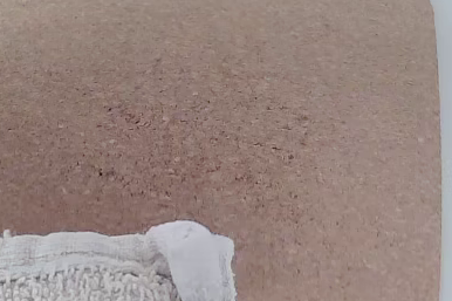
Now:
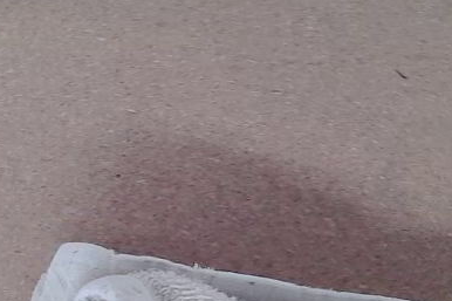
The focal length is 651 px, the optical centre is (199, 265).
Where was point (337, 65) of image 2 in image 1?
out of view
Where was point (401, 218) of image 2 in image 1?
[6, 118]
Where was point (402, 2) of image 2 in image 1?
out of view
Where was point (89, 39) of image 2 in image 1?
out of view
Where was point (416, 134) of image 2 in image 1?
[29, 40]
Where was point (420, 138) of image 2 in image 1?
[34, 43]
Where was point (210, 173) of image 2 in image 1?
out of view
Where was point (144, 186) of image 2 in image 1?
out of view
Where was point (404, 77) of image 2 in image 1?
out of view
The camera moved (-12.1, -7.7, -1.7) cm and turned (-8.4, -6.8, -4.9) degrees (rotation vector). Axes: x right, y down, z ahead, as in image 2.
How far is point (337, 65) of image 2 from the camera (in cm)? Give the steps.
Match in image 1: out of view, so can't triangulate
Depth ≈ 25.2 cm
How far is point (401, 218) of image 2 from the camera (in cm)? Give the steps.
Match in image 1: (6, 118)
Lens distortion: too large to triangulate
Depth ≈ 24.8 cm
